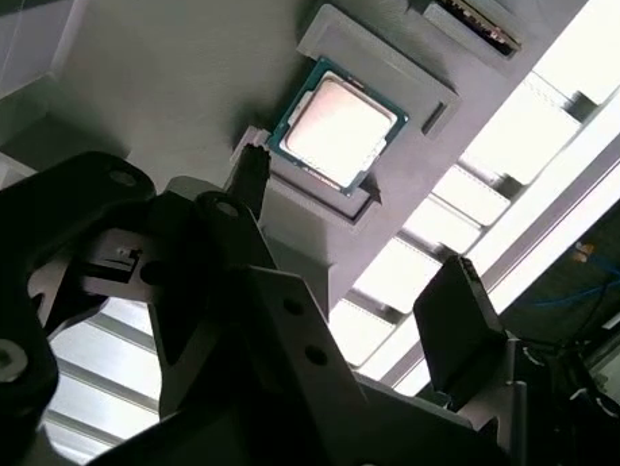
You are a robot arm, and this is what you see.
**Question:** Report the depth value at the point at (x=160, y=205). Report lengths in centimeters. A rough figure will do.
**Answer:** 11

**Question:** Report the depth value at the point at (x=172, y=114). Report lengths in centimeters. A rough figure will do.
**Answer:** 20

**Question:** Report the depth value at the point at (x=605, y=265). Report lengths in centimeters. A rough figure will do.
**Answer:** 123

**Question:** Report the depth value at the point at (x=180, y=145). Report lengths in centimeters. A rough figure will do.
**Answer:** 21

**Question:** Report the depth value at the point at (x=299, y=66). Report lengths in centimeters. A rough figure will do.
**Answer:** 19

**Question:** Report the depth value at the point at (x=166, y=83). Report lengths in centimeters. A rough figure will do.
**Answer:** 20

